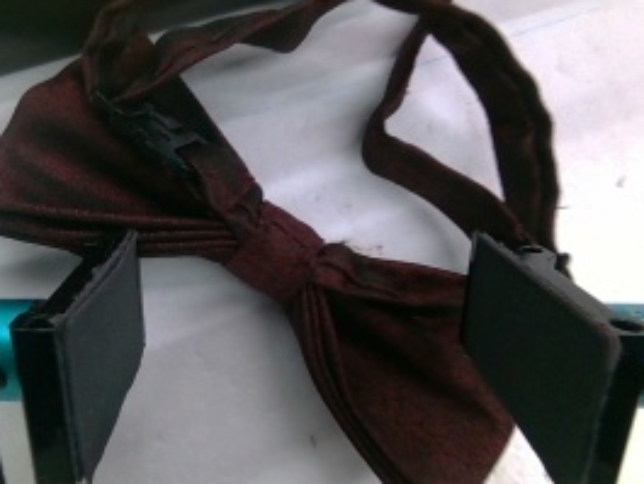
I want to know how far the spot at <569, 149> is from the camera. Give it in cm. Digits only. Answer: 15.8
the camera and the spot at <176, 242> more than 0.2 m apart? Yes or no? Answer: No
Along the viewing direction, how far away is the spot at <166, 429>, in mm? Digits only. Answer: 112
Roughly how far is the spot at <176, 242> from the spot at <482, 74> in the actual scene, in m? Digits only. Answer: 0.083
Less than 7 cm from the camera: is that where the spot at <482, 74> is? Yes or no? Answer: No
